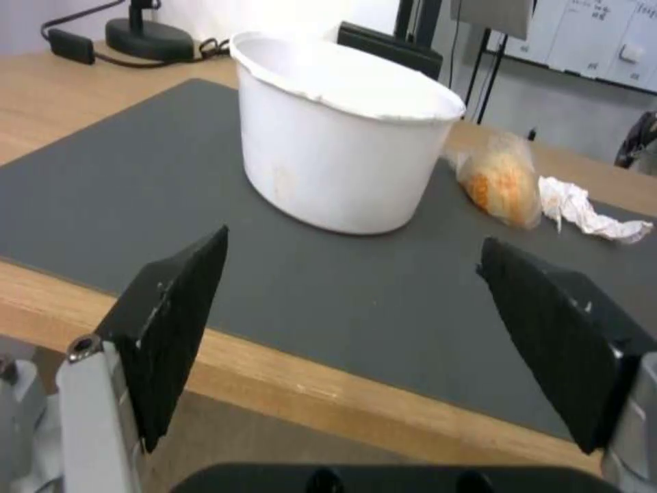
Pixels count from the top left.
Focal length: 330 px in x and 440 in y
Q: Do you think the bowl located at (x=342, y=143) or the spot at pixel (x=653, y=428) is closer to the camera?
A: spot at pixel (x=653, y=428)
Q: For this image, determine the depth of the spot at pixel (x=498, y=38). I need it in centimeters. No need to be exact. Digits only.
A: 235
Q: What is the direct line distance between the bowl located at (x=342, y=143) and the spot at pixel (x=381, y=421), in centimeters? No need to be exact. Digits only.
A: 14
